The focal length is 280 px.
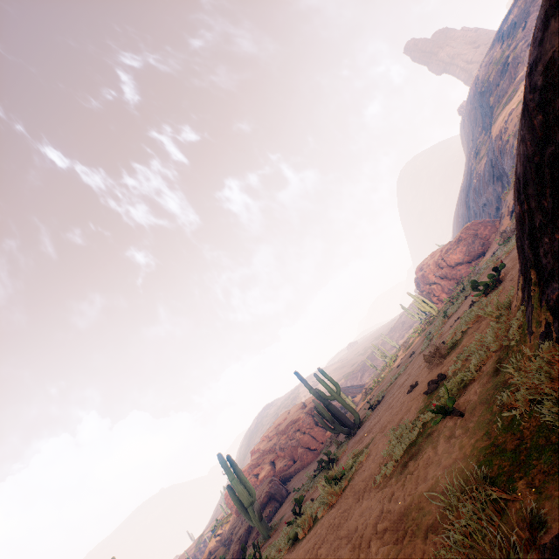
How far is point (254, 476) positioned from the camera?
72.3 ft

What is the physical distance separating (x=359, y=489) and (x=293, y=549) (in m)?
2.56

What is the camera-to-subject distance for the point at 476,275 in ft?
59.5

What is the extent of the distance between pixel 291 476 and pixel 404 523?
2151 centimetres

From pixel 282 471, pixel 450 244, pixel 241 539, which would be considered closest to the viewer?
pixel 241 539

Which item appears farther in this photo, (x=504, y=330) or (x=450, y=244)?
(x=450, y=244)

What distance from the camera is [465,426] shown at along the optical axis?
3139 millimetres

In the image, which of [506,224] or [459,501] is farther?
[506,224]

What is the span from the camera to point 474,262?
1133 inches

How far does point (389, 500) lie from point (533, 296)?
2927 mm

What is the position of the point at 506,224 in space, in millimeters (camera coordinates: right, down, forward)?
(20603, -5042, 25406)

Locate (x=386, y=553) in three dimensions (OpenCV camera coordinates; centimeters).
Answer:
(100, 256, 261)

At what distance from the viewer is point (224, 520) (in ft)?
76.7

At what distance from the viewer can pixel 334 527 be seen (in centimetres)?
459

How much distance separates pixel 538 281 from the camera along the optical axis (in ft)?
9.01

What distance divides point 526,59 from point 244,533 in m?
67.7

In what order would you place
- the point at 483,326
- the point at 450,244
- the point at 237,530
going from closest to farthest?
the point at 483,326
the point at 237,530
the point at 450,244

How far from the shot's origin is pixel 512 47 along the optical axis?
48.3m

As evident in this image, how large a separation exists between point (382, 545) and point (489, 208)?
2250 inches

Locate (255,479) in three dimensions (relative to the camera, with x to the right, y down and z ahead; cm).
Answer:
(-188, 1559, 2183)

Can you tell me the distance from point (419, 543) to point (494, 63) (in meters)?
81.0

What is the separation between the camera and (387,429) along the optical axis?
22.6ft

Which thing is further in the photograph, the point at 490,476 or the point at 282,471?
the point at 282,471
